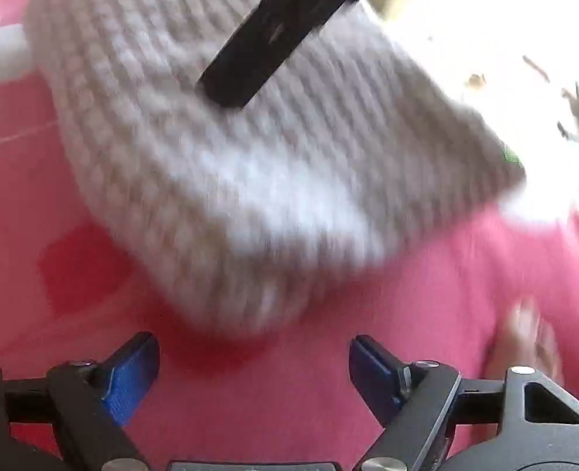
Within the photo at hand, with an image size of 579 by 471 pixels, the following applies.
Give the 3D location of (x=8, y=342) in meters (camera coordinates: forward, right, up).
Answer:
(0.137, -0.105, -0.041)

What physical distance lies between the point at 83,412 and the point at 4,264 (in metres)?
0.119

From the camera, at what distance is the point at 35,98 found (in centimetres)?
23.0

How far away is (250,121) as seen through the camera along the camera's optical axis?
0.576ft

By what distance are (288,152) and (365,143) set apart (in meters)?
0.039

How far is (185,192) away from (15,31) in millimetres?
271

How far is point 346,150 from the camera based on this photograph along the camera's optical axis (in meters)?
0.187

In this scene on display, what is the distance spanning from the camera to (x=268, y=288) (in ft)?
0.502

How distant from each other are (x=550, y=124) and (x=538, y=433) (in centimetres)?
221.7

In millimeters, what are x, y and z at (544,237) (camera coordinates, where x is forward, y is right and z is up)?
(290, 192, -1)

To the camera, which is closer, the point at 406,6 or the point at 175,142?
the point at 175,142

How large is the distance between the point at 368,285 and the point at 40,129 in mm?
198

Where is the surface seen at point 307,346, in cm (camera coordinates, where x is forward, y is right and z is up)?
(17.8, 0.8, -4.6)

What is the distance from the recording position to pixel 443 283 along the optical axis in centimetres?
23.3

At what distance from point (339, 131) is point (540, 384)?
0.137 meters

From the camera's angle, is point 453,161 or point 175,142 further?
point 453,161

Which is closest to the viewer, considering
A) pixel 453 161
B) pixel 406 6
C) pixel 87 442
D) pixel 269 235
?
pixel 87 442

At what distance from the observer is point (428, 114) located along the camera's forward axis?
0.205 meters

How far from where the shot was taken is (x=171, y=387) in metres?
0.151

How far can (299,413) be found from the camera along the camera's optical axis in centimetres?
15.7

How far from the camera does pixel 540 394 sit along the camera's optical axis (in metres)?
0.081

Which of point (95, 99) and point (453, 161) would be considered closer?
point (95, 99)

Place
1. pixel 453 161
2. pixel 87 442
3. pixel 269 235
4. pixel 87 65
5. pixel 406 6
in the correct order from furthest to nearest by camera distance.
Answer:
pixel 406 6
pixel 453 161
pixel 87 65
pixel 269 235
pixel 87 442
